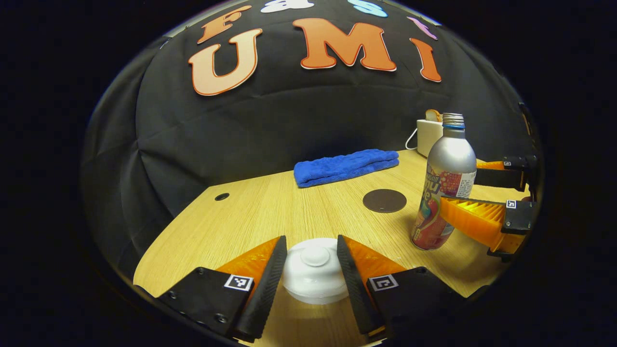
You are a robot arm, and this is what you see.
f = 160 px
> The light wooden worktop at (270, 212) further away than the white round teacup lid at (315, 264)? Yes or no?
Yes
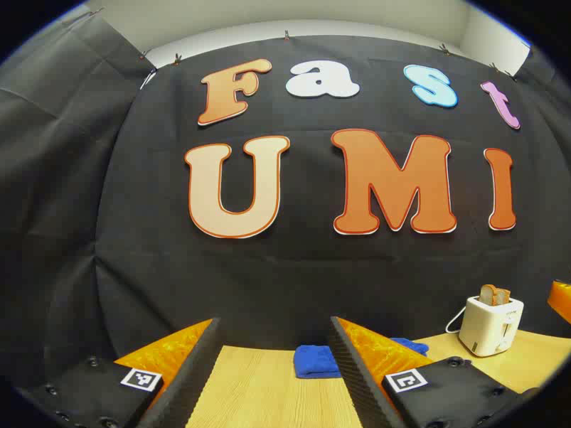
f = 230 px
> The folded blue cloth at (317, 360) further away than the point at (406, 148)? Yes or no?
No
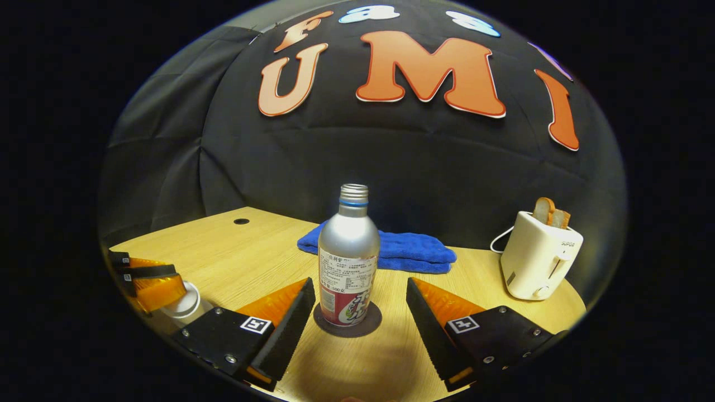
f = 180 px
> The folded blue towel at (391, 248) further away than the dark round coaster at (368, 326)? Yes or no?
Yes
